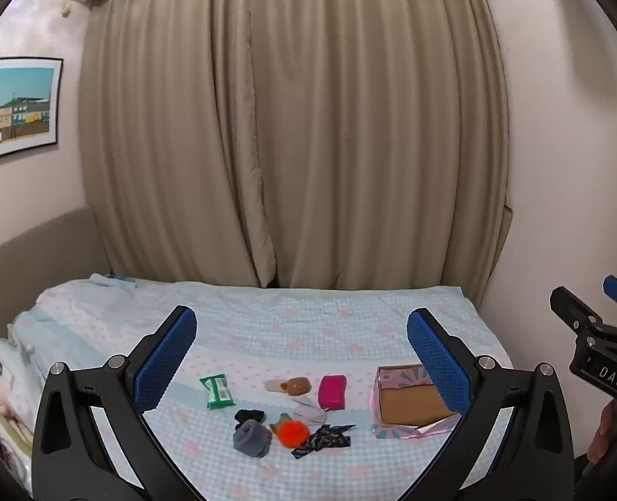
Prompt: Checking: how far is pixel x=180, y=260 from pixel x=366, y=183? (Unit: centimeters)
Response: approx 97 centimetres

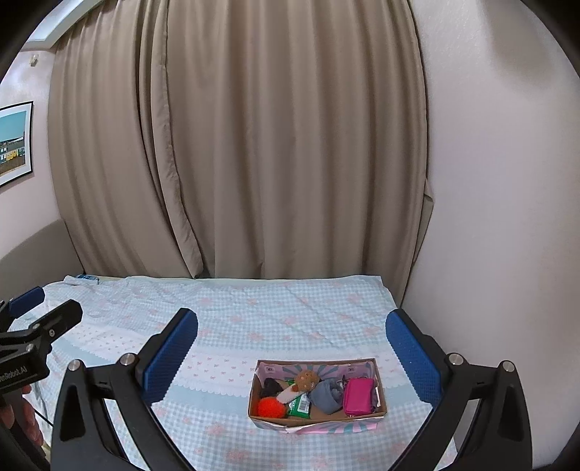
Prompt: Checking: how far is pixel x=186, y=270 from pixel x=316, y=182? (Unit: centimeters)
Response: approx 75 centimetres

